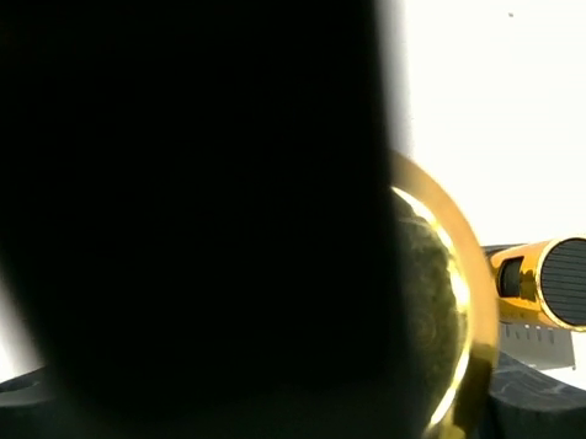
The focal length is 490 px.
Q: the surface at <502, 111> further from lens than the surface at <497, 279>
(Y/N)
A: Y
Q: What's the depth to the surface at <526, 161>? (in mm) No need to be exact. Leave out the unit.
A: 423
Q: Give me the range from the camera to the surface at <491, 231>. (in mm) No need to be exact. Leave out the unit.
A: 409
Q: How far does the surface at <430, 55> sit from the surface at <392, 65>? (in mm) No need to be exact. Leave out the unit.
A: 38
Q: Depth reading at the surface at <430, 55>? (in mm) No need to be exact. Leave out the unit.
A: 431
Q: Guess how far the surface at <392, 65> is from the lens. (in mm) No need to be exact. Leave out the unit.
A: 426
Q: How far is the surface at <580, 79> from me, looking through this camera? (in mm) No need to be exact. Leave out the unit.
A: 442
